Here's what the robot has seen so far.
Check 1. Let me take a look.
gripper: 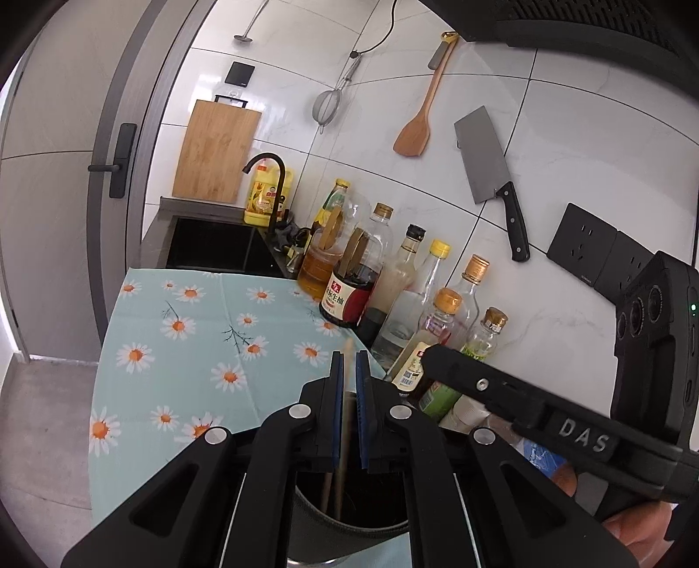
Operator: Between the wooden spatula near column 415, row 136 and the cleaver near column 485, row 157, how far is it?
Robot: 19.5 cm
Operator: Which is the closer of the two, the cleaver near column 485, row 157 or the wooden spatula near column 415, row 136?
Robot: the cleaver
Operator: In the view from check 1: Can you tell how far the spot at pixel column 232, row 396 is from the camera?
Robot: 31.1 cm
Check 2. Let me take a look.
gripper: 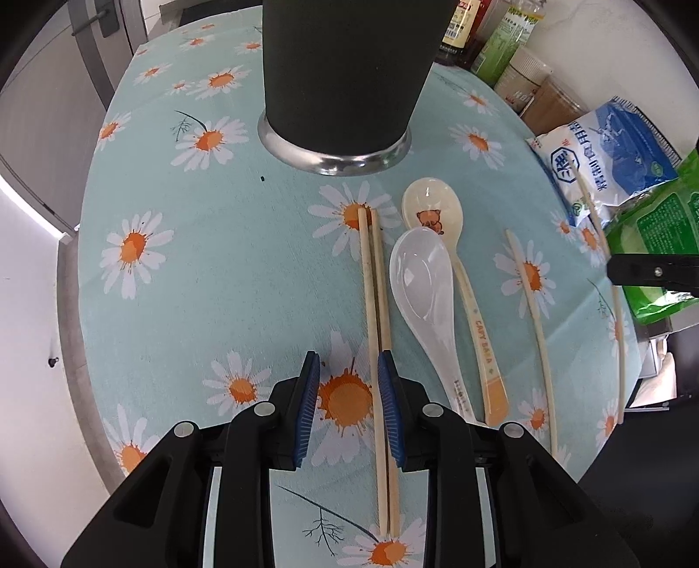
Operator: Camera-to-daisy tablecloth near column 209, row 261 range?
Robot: 13.6 cm
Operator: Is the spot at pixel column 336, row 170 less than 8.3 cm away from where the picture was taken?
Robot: no
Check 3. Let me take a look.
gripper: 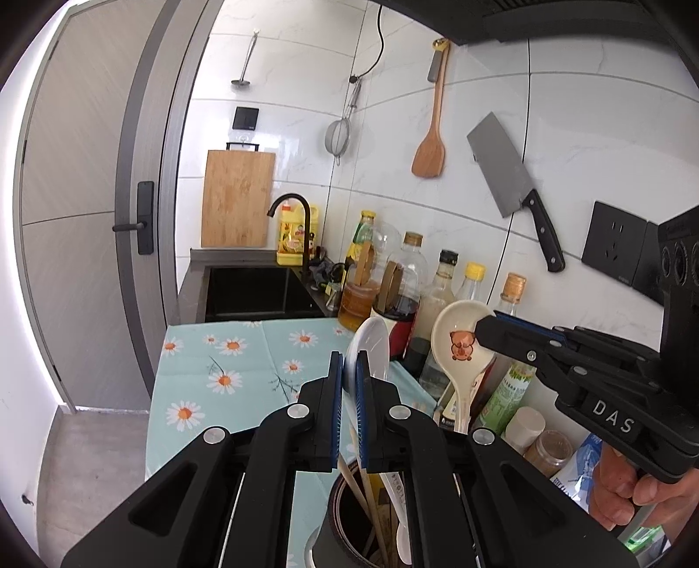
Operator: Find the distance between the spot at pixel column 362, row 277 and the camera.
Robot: 59.2 cm
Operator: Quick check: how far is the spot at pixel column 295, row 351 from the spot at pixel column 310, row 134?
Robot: 81.0 cm
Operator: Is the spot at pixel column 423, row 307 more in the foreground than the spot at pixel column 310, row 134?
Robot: yes
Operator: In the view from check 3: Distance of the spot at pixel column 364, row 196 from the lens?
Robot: 78.8 cm
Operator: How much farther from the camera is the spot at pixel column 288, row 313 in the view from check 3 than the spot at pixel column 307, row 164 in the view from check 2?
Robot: 87.2 cm
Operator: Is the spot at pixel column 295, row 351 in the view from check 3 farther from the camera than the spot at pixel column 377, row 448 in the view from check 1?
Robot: yes
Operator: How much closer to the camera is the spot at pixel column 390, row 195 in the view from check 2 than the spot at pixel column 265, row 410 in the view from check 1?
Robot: 14.5 cm
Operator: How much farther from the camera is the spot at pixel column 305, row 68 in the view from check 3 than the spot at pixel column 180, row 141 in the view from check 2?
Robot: 59.9 cm
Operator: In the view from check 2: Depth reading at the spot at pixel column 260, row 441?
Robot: 6.4 cm
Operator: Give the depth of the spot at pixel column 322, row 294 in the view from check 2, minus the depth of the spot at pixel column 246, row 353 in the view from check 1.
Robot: -25.0 cm
